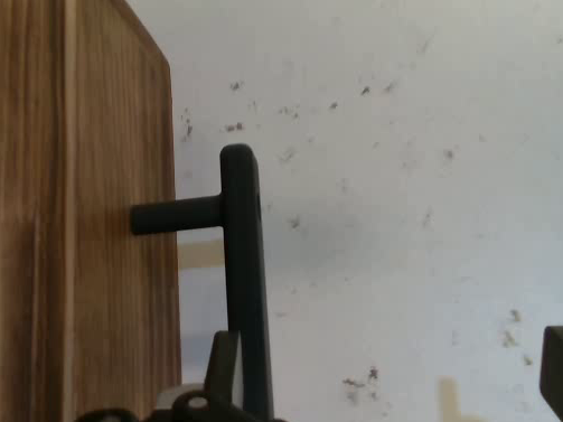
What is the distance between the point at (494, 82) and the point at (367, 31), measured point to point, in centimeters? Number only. 7.2
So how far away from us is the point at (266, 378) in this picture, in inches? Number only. 10.2
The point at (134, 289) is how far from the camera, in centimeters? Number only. 28.4
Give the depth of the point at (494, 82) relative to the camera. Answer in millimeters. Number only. 349
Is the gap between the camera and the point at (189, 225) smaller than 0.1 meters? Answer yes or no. no
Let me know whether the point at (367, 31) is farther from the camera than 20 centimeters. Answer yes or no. yes
